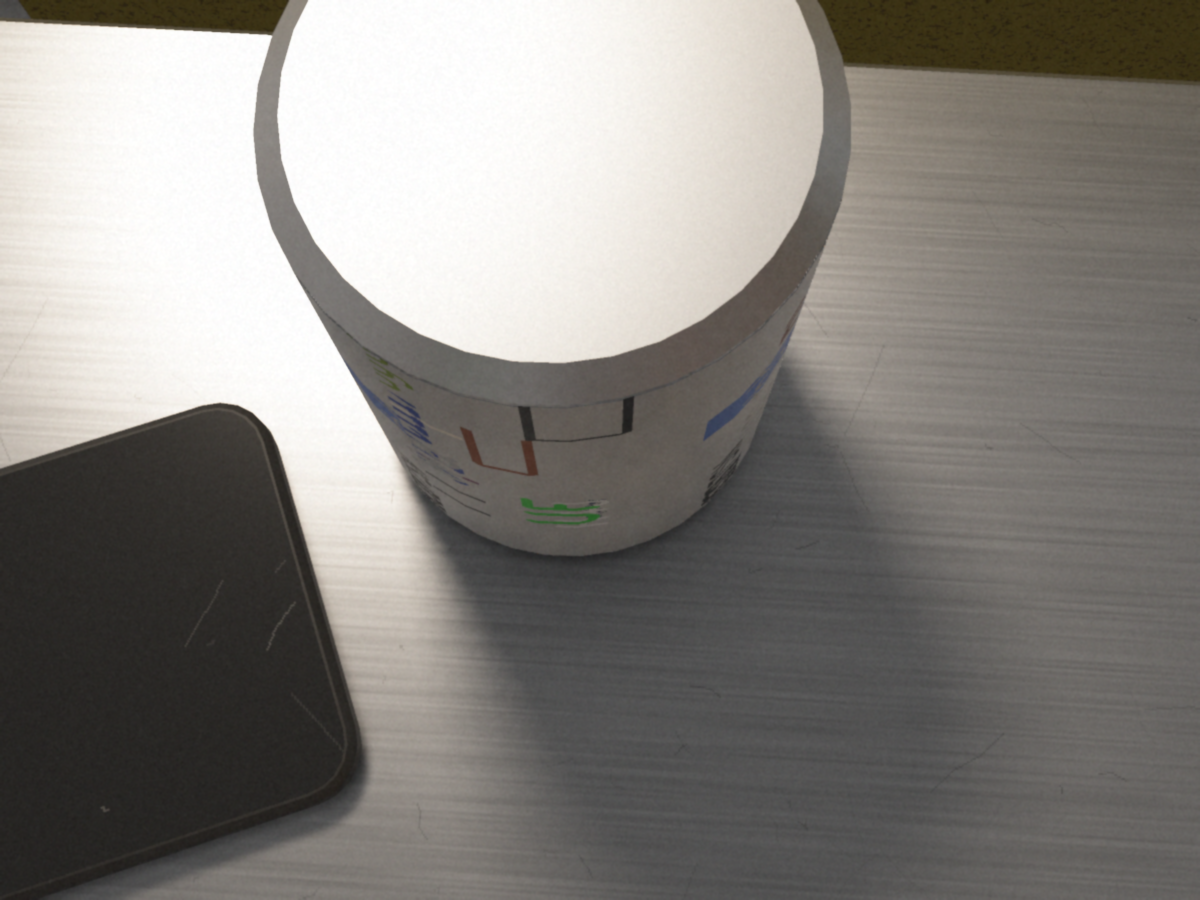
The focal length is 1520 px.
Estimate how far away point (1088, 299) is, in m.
0.294
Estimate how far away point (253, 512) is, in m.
0.276
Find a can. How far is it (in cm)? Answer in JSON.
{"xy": [557, 238], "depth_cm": 18.0}
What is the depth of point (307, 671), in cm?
26.9
